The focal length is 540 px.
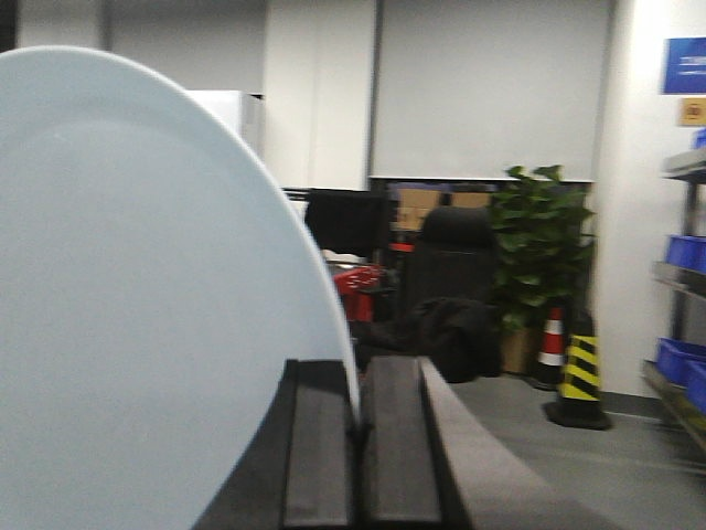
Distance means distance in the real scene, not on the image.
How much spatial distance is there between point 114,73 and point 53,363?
0.280ft

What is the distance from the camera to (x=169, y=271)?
0.15 meters

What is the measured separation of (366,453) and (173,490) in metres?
0.09

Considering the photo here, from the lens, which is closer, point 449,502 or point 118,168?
point 449,502

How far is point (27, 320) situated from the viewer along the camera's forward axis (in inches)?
6.42

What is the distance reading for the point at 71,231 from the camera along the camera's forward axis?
159 mm

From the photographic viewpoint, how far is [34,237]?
163 mm

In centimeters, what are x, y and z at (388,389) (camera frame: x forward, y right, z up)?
(10.1, 0.7, -2.6)

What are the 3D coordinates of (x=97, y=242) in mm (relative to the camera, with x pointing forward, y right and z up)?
(156, -72, 1)

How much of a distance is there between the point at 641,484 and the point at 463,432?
2.45 meters

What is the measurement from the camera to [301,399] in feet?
0.32

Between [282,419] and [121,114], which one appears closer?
[282,419]

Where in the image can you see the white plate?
(145, 297)

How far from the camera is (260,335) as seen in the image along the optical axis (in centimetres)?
13.8

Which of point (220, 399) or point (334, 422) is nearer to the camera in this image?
point (334, 422)

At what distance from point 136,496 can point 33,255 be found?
0.248ft

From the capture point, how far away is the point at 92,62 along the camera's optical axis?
0.484 feet

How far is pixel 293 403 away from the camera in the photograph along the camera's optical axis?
0.10 m
